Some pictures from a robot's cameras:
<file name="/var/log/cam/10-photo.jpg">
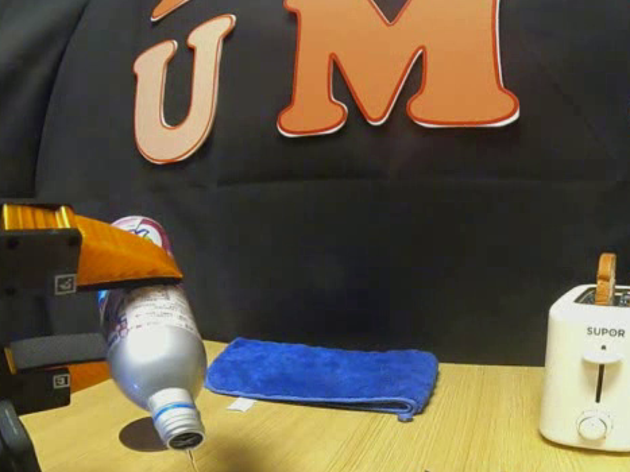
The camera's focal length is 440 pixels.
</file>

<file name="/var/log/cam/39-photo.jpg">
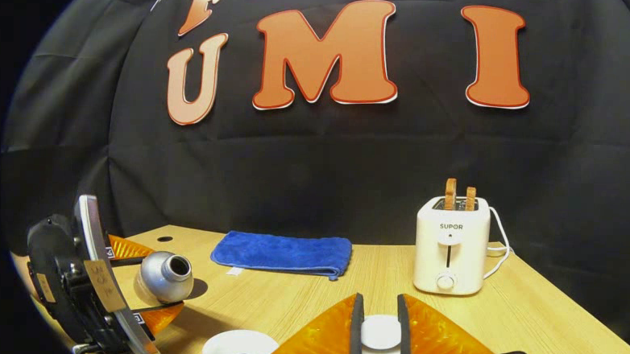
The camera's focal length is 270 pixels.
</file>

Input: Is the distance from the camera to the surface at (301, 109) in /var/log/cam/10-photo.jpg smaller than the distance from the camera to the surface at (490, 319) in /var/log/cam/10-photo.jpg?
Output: no
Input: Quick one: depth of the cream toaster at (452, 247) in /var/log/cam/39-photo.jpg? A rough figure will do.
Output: The cream toaster at (452, 247) in /var/log/cam/39-photo.jpg sits about 347 millimeters away.
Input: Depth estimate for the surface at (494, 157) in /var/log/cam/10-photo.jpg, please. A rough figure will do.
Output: Approximately 543 millimeters.
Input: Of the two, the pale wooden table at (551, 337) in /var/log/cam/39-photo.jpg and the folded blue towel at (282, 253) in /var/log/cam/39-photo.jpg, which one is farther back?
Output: My answer is the folded blue towel.
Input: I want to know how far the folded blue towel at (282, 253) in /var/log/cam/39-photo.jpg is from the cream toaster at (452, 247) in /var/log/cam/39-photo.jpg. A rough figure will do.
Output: Close to 396 millimeters.
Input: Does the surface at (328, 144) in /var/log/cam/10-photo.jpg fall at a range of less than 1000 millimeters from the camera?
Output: yes
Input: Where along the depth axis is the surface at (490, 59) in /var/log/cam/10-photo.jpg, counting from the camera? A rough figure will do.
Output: The surface at (490, 59) in /var/log/cam/10-photo.jpg sits about 524 millimeters away.
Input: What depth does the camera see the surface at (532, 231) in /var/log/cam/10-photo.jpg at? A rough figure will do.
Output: I'd estimate 531 millimeters.
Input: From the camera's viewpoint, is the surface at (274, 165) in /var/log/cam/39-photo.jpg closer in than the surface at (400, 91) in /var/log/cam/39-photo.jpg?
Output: no
